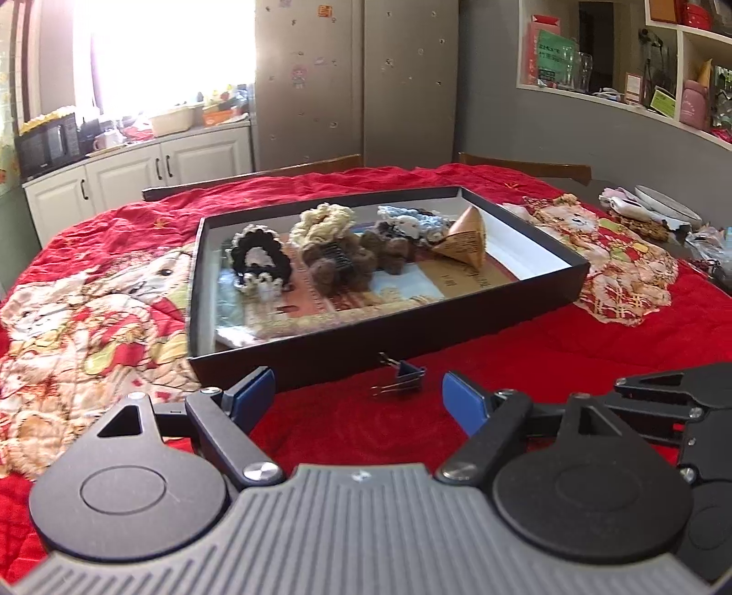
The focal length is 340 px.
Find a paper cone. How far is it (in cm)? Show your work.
Location: (463, 244)
Edges: (451, 226), (485, 256)
Size in the image = √((485 − 451)² + (256 − 226)²) = 45 px
True size ≈ 4.2 cm
Distance = focal length × true size / size in the image = 340 × 4.2 / 45 = 31.7 cm
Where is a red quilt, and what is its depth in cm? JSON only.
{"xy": [646, 312], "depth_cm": 25.0}
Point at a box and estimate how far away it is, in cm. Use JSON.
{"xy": [489, 302], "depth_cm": 21.9}
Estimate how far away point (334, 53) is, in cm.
110.3
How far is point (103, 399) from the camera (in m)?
0.170
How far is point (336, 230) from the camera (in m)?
0.271
